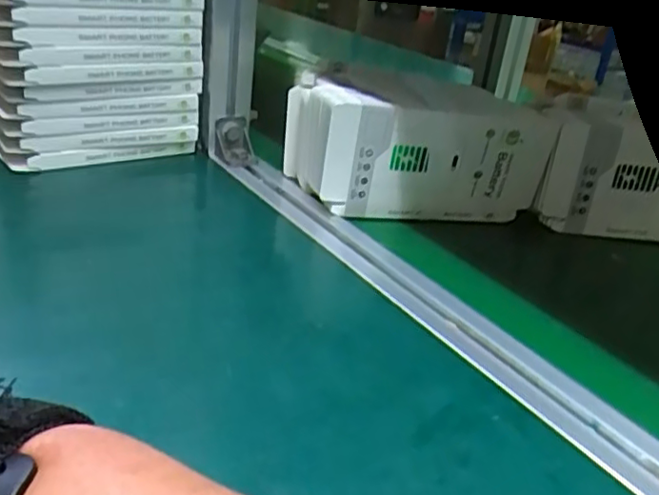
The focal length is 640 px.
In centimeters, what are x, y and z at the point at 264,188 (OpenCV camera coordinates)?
(-5.6, -5.0, 55.5)

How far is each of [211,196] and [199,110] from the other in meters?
0.077

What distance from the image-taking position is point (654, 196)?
50.4 centimetres

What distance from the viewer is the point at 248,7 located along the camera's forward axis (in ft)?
1.898

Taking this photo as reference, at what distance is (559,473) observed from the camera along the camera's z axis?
0.274 meters

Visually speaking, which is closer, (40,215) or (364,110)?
(364,110)

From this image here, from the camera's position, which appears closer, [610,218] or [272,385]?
[610,218]

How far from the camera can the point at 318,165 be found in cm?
49.5

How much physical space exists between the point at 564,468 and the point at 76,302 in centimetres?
40.7

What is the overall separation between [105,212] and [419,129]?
26.5cm

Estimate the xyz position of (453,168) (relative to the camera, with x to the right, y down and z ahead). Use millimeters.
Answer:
(94, -59, 485)

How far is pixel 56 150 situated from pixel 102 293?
12.3 centimetres

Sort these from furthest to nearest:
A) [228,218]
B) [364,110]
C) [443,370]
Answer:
[228,218]
[364,110]
[443,370]

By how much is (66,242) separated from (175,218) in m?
0.095

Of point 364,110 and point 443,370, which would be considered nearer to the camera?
point 443,370

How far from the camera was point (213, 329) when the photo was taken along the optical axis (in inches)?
23.64

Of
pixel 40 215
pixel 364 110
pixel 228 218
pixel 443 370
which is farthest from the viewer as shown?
pixel 228 218

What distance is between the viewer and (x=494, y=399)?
12.37 inches

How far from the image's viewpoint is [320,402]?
23.54 inches

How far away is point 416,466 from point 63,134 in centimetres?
38.8

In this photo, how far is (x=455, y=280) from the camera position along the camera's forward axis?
1.495 feet

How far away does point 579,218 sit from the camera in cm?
51.6

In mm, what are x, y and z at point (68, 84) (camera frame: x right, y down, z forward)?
(-198, -124, 488)
